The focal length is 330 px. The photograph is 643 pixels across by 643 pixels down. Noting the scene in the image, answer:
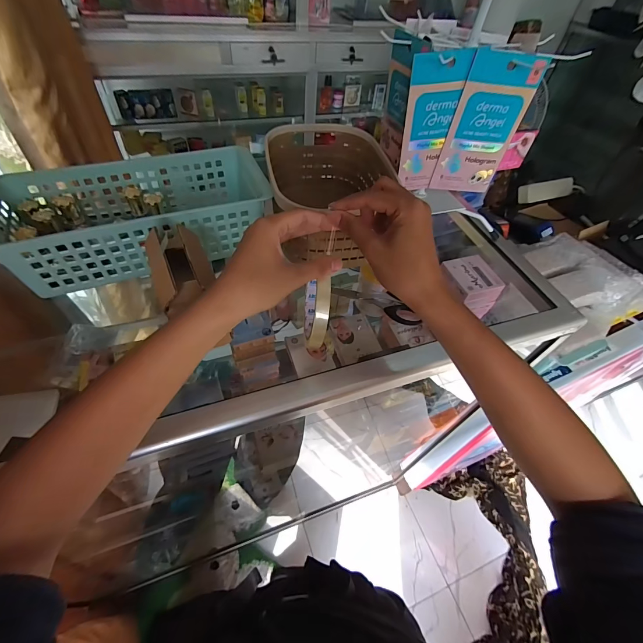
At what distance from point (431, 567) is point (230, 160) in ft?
4.32

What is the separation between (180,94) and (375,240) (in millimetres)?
1668

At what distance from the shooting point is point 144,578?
89.1 centimetres

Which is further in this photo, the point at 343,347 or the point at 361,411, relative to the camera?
the point at 361,411

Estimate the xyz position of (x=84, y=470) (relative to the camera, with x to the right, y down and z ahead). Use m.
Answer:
(-0.158, 0.099, 0.219)

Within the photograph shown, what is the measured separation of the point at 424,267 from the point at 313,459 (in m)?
1.12

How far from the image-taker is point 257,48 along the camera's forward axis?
137.6 cm

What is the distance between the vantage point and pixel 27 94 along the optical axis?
0.82 metres

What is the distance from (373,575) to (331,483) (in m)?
0.30

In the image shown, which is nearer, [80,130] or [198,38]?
[80,130]

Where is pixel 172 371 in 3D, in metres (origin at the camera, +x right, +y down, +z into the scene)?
(-0.111, 0.038, 0.246)

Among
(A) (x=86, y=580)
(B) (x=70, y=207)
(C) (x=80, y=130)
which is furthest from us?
(C) (x=80, y=130)

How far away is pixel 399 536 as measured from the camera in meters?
1.13

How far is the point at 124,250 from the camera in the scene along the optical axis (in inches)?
14.71

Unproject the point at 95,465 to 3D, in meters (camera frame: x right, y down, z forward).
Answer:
(-0.153, 0.098, 0.223)

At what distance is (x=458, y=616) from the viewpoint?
1.02 m

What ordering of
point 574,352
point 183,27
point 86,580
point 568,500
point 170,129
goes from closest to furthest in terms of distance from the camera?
point 568,500
point 574,352
point 86,580
point 183,27
point 170,129

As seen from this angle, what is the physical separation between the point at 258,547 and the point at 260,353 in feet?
2.91

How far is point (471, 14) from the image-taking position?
1.59 metres

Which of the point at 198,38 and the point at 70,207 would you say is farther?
the point at 198,38

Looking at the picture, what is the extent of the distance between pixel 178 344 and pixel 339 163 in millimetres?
420

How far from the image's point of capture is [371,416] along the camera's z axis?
1.32 m

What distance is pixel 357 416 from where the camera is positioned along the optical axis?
1.33 metres
